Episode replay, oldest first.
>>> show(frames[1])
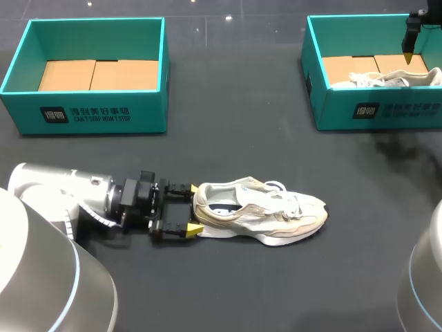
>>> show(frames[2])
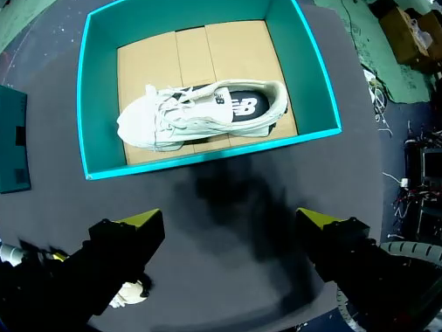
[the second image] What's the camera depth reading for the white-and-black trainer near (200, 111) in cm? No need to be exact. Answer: The white-and-black trainer near (200, 111) lies at roughly 26 cm from the camera.
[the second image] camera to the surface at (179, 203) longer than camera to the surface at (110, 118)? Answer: Yes
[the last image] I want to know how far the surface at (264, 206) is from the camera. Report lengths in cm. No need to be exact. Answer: From the look of it, the surface at (264, 206) is 37 cm from the camera.
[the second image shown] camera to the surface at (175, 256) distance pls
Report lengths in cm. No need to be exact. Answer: The depth of the surface at (175, 256) is 37 cm.
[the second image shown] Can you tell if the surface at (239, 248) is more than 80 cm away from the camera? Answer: No
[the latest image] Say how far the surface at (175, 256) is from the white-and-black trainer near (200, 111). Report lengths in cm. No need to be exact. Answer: The surface at (175, 256) and the white-and-black trainer near (200, 111) sit about 31 cm from each other.
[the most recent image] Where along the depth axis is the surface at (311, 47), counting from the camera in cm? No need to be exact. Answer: From where the picture was taken, the surface at (311, 47) is about 21 cm away.
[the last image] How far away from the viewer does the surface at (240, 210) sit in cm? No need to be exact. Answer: The distance from the camera to the surface at (240, 210) comes out to 37 cm.
